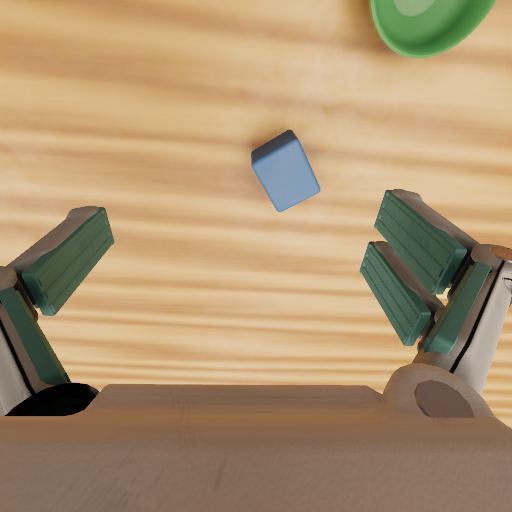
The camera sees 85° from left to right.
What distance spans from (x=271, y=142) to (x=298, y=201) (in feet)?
0.218

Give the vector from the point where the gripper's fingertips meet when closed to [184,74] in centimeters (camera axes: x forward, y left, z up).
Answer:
(13.4, 6.2, 15.9)

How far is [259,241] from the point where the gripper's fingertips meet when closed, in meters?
0.240

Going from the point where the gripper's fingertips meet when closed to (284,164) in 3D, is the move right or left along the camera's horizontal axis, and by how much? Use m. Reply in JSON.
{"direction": "right", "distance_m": 0.033}

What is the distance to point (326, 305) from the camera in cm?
44.0

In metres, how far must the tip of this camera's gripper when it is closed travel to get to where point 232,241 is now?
0.240

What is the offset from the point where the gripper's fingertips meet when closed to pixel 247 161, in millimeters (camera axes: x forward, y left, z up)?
(181, 4, 93)

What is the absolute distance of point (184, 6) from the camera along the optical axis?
0.775 ft

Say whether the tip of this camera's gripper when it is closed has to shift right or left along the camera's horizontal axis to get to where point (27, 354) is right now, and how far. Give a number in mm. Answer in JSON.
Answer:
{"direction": "left", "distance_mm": 44}

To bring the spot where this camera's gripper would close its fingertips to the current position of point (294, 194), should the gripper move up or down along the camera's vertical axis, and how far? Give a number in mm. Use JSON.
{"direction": "up", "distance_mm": 50}

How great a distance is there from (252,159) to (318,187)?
0.234ft

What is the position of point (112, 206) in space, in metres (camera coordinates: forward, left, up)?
(0.336, 0.173, 0.060)

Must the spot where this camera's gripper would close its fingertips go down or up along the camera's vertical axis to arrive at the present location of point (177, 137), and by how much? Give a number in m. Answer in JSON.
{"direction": "up", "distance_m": 0.113}

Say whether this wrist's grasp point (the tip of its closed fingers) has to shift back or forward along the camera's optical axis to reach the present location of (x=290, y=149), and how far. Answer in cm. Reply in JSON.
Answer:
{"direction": "forward", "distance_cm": 12.7}

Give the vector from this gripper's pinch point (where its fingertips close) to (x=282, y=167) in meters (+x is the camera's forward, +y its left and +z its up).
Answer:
(0.136, -0.031, 0.072)

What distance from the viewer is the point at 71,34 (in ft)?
0.803

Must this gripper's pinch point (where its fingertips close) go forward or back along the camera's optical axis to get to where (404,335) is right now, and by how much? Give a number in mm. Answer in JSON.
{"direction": "back", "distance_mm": 26}

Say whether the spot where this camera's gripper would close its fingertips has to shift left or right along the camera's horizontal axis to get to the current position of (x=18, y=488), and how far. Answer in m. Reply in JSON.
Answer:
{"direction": "left", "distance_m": 0.019}

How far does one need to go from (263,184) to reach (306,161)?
0.046 m

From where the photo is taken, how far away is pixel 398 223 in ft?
0.360
